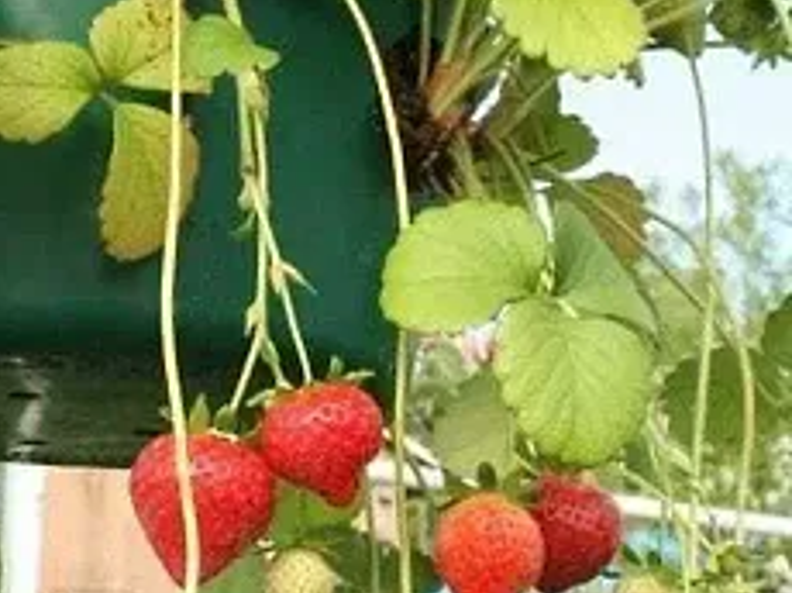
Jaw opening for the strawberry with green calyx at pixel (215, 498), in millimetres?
42 mm
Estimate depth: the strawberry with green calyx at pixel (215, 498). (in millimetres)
1025 mm
